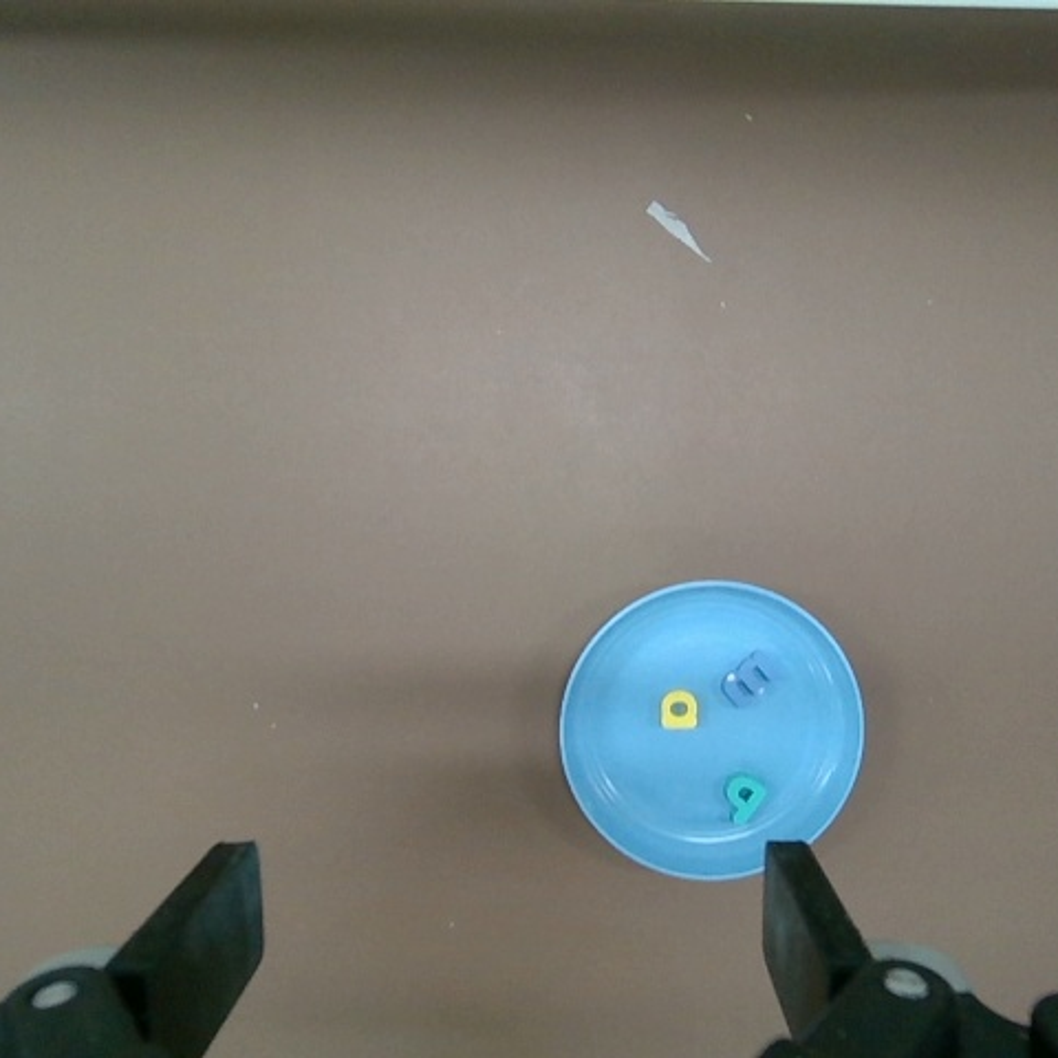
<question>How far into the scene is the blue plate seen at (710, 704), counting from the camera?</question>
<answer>0.572 m</answer>
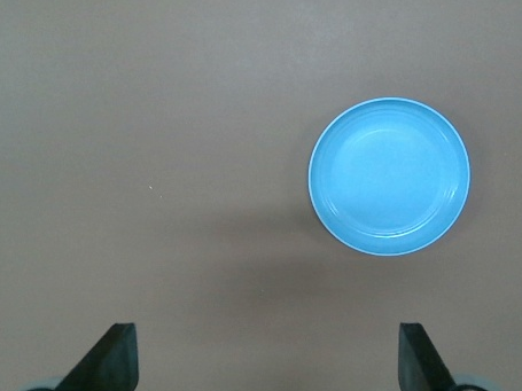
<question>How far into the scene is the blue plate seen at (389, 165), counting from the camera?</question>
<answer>0.562 m</answer>
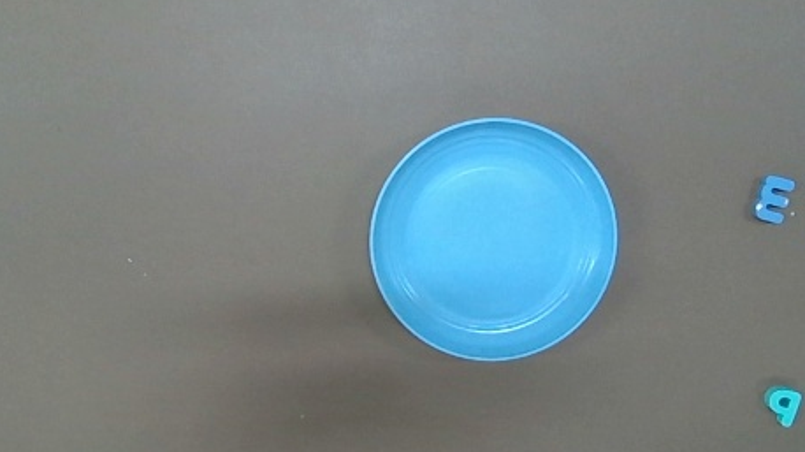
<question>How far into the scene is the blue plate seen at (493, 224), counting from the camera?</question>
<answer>0.563 m</answer>
